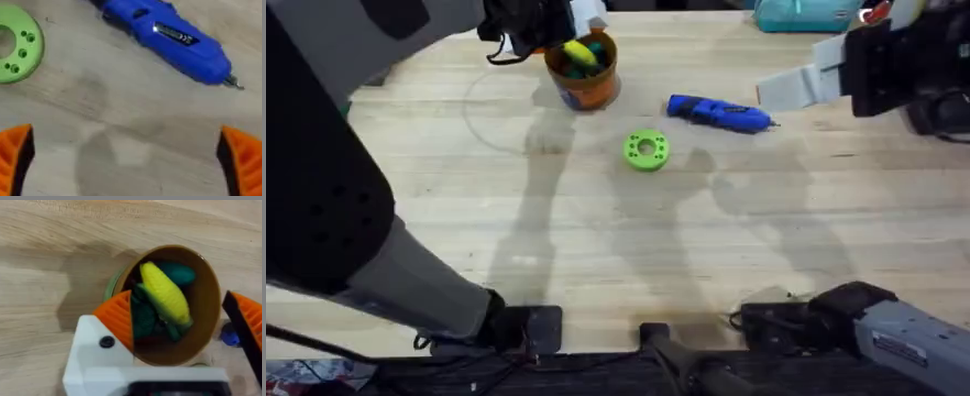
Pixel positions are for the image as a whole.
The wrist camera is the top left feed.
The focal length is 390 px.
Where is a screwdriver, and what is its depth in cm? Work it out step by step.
Pixel: (150, 22)
Edges: (144, 46), (172, 5)
Span in pixels = √((172 − 144)² + (46 − 5)²) = 50 px
True span ≈ 5.2 cm
Depth = focal length × true span / span in pixels = 390 × 5.2 / 50 = 40.6 cm
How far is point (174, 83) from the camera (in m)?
0.45
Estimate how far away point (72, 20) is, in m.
0.45
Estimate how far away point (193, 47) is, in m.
0.40
